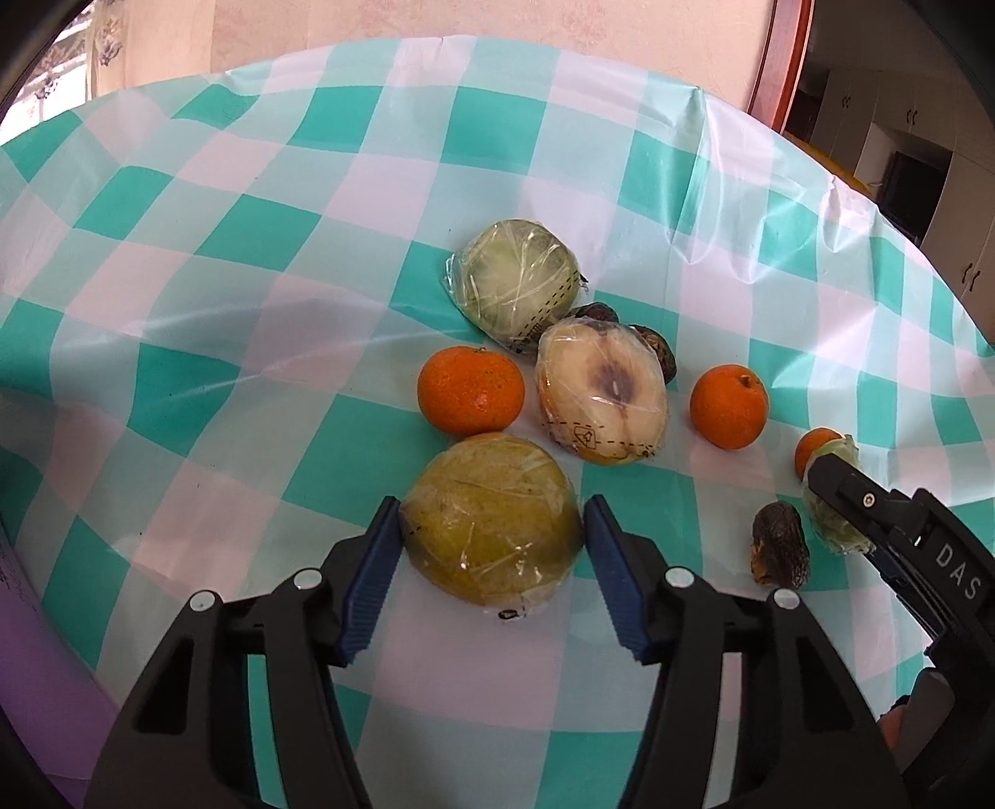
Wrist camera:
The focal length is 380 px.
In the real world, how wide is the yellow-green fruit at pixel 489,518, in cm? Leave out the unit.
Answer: 5.4
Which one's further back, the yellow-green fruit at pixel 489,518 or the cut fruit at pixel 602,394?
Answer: cut fruit
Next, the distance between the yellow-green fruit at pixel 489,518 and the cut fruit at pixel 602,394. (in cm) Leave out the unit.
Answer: 7.1
